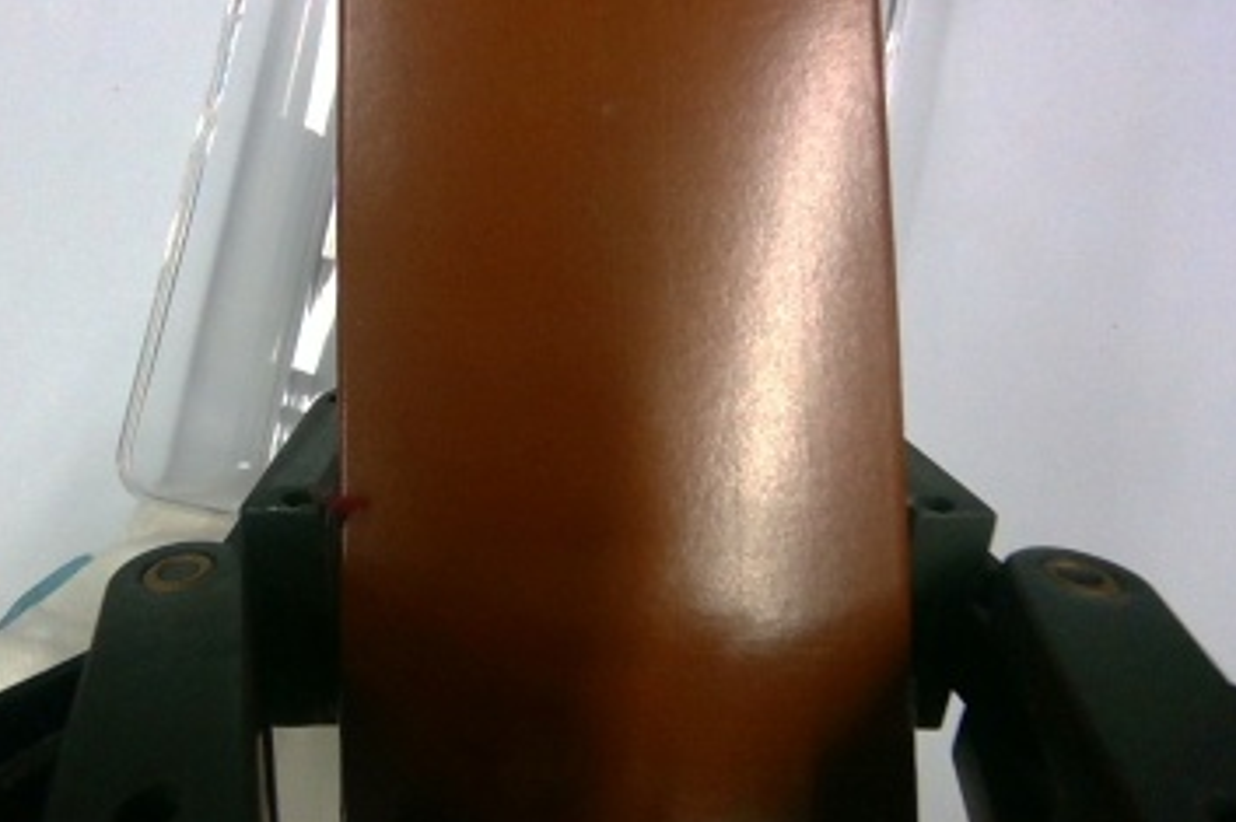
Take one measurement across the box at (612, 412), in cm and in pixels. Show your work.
Actual span ≈ 5.4 cm
Edges: (348, 412), (901, 412)
Span in pixels = 901 - 348 = 553 px
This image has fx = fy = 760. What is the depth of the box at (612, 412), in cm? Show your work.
Distance = focal length × actual span / span in pixels = 760 × 5.4 / 553 = 7.4 cm
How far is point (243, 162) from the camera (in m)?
0.259
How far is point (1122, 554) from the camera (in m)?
0.225
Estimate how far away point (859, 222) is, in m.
0.074
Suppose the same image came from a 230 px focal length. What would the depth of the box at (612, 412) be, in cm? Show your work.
Distance = focal length × actual span / span in pixels = 230 × 5.4 / 553 = 2.2 cm
